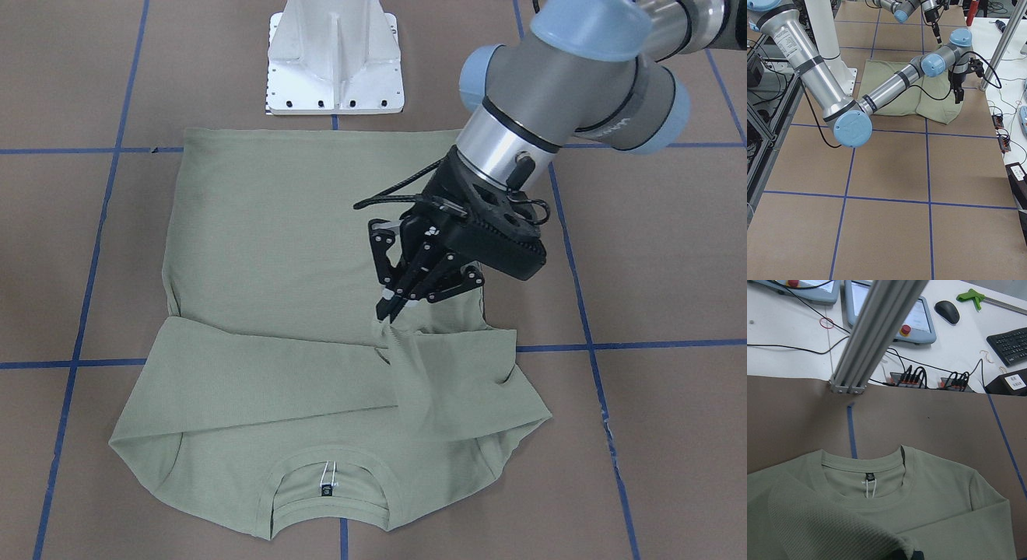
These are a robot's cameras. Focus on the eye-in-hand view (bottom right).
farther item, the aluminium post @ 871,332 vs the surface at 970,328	The surface at 970,328.
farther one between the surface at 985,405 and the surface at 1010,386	The surface at 1010,386.
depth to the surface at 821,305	78.2 cm.
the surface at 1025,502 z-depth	60.3 cm.
